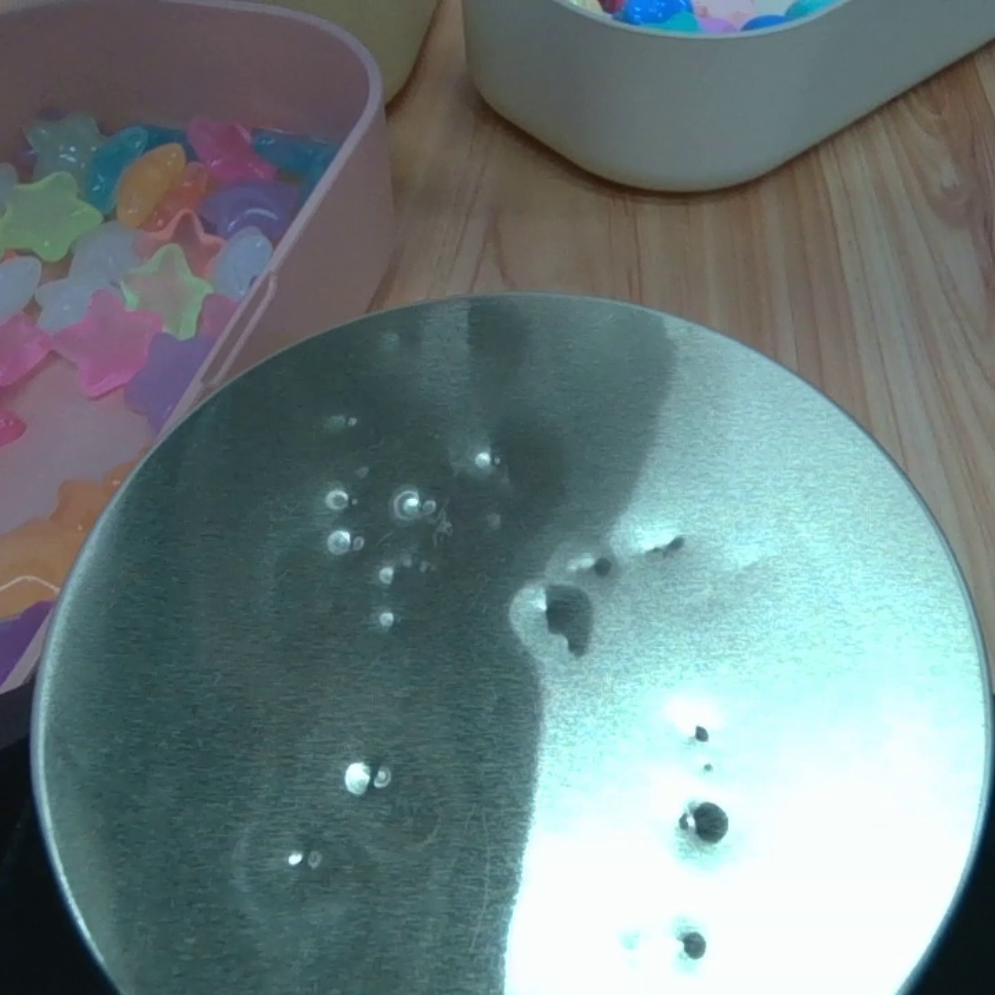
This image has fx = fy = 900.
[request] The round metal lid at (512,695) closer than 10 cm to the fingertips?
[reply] yes
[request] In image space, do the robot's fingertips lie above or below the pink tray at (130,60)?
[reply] below
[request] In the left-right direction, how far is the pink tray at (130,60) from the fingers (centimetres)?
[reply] 8.9 to the left
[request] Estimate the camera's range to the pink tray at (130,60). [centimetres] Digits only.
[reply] 21.0
